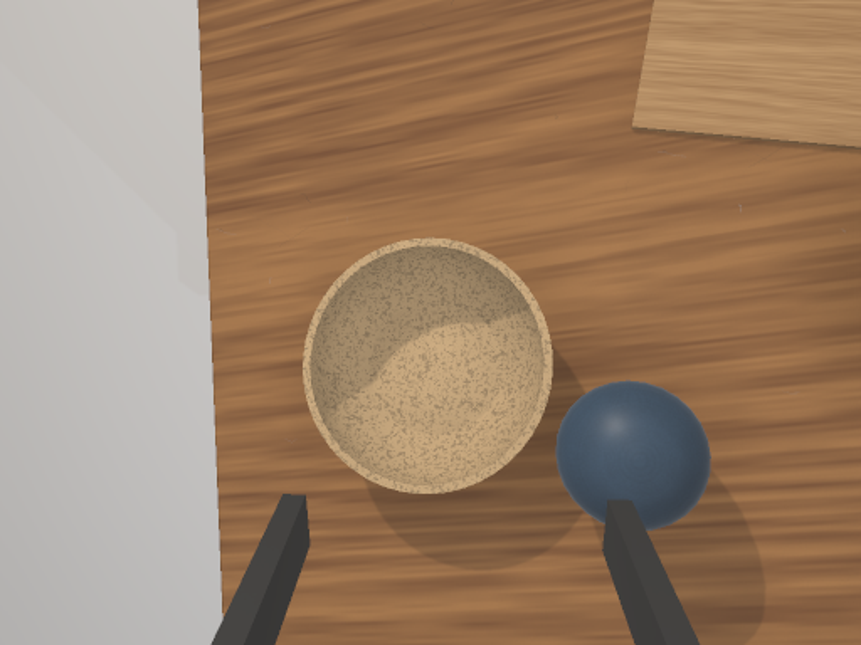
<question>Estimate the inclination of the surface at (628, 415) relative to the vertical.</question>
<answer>56°</answer>
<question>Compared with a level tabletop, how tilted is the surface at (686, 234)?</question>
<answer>0°</answer>
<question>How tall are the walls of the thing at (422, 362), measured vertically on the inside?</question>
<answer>0.03 m</answer>
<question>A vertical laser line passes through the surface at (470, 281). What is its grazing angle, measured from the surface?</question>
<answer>47°</answer>
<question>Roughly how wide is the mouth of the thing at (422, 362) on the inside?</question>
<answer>0.10 m</answer>
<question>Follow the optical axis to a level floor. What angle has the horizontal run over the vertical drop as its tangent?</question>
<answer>14°</answer>
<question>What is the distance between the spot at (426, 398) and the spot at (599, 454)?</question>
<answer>0.09 m</answer>
